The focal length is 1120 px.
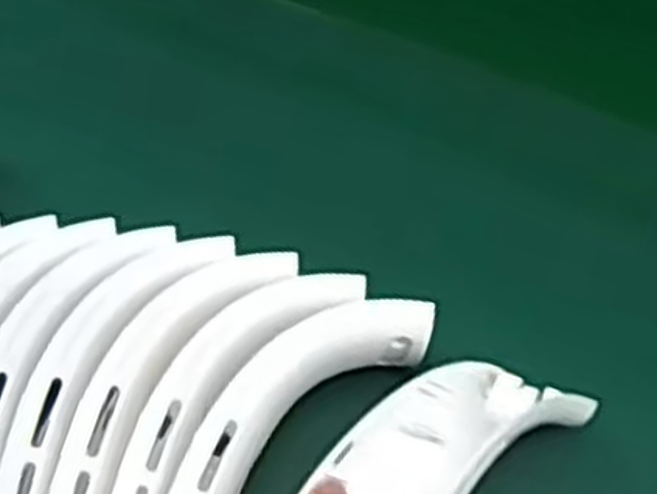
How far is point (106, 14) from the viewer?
55.7 cm

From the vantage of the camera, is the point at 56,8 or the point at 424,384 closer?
the point at 424,384

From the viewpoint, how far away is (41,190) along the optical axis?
49.5 centimetres

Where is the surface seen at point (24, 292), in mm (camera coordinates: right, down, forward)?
(-113, 17, 410)

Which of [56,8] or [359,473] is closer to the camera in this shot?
[359,473]

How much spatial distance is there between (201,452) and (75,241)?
0.098 metres

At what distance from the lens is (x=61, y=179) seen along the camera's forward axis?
0.503 m

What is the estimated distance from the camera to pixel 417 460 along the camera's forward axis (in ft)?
1.317

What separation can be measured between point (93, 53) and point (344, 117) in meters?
0.128

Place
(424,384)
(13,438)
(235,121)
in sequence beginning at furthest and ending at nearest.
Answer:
(235,121) > (424,384) > (13,438)

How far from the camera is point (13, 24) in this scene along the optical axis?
1.764 feet

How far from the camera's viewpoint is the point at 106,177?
51.0 cm

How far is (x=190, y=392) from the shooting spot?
0.391 m

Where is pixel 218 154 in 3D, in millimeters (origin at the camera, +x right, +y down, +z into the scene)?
(-53, -44, 534)

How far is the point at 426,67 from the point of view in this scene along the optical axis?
57.2 cm

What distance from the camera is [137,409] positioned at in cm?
38.9

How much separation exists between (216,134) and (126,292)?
0.146 m

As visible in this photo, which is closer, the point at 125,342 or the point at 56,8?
the point at 125,342

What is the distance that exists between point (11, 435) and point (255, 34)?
0.265 meters

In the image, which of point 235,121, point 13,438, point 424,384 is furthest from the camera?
point 235,121

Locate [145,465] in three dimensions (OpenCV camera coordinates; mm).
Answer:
(-62, 73, 379)

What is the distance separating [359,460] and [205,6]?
0.273 metres

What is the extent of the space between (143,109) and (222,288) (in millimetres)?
154
